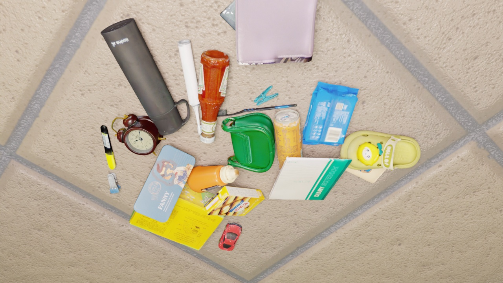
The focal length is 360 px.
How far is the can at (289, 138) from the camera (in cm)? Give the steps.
Edges: (277, 112), (281, 167)
Actual span across the view ≈ 12.8 cm
Span in pixels = √((281 - 277)² + (167 - 112)²) = 55 px
Distance from the camera = focal length · actual span / span in pixels = 360 · 12.8 / 55 = 83.8 cm
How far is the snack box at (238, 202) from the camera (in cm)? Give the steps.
Edges: (208, 200), (261, 201)
Actual span across the view ≈ 13.3 cm
Span in pixels = √((261 - 208)² + (201 - 200)²) = 53 px
Distance from the camera = focal length · actual span / span in pixels = 360 · 13.3 / 53 = 90.3 cm
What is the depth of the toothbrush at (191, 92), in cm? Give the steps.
Edges: (183, 39), (200, 134)
Actual span across the view ≈ 20.9 cm
Span in pixels = √((200 - 183)² + (134 - 39)²) = 97 px
Distance from the camera = focal length · actual span / span in pixels = 360 · 20.9 / 97 = 77.6 cm
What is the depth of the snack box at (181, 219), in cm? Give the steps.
Edges: (133, 211), (207, 239)
Actual span across the view ≈ 21.1 cm
Span in pixels = √((207 - 133)² + (239 - 211)²) = 79 px
Distance from the camera = focal length · actual span / span in pixels = 360 · 21.1 / 79 = 96.2 cm
